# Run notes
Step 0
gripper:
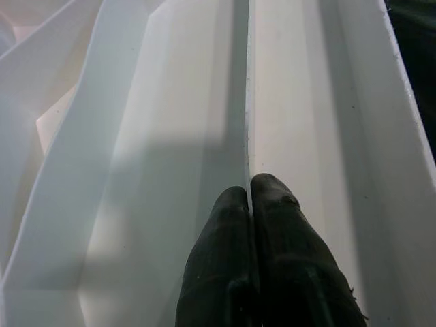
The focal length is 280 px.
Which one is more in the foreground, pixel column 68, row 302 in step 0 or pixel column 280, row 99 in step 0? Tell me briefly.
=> The nearer one is pixel column 68, row 302 in step 0.
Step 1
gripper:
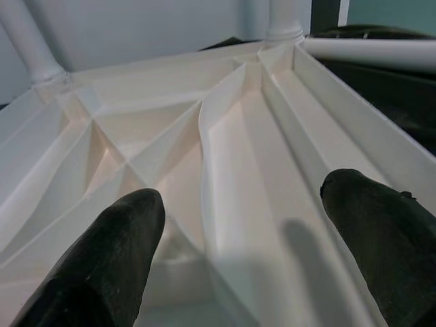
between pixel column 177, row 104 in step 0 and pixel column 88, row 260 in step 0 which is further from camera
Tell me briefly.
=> Pixel column 177, row 104 in step 0 is further.
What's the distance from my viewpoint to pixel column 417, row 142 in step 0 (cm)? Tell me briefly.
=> Close to 8.6 cm.
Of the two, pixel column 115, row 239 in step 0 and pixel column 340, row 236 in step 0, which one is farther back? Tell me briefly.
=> It's pixel column 115, row 239 in step 0.
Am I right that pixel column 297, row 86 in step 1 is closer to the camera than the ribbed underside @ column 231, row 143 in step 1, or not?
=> no
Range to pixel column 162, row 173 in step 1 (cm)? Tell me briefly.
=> 19.9 cm from the camera.
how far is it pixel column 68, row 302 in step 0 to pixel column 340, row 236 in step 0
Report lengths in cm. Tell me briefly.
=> Somewhere around 11.8 cm.
